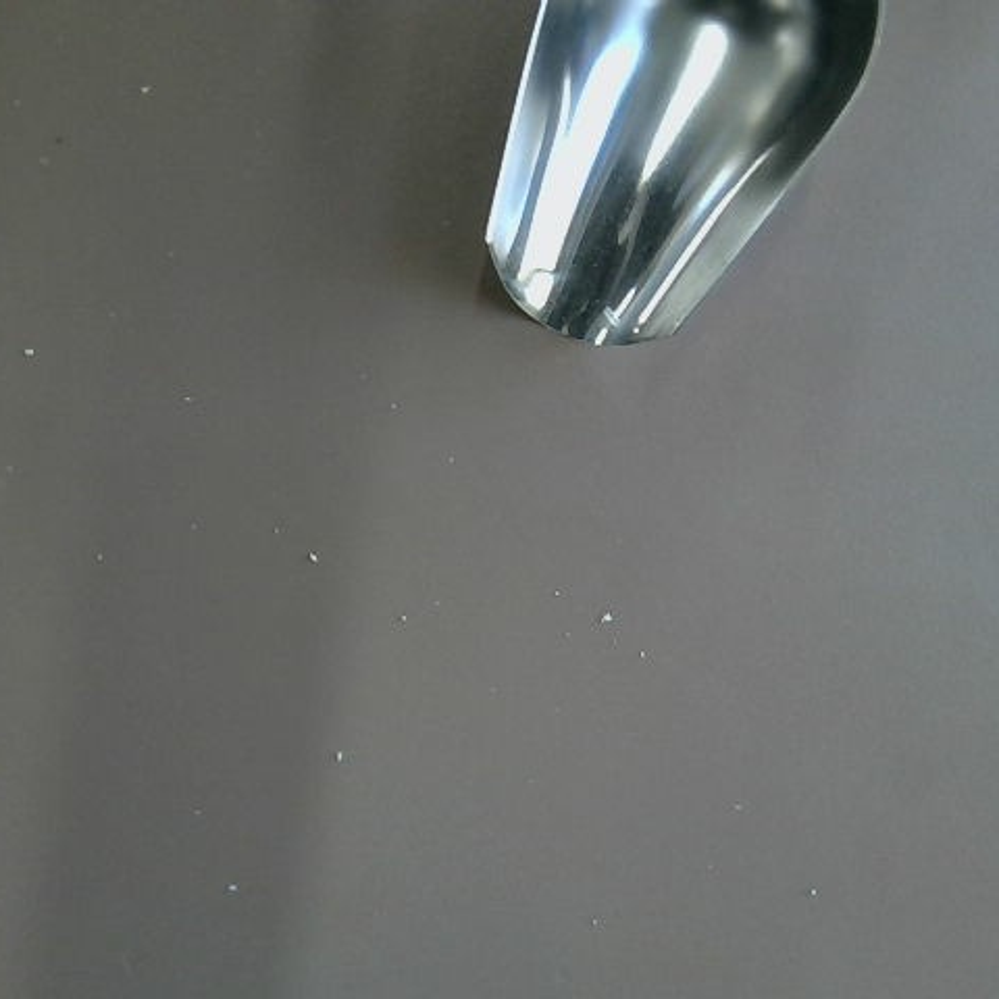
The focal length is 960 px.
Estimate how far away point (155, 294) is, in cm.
32.6
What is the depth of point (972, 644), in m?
0.334
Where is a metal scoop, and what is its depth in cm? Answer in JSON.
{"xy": [669, 115], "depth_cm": 30.1}
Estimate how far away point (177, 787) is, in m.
0.335
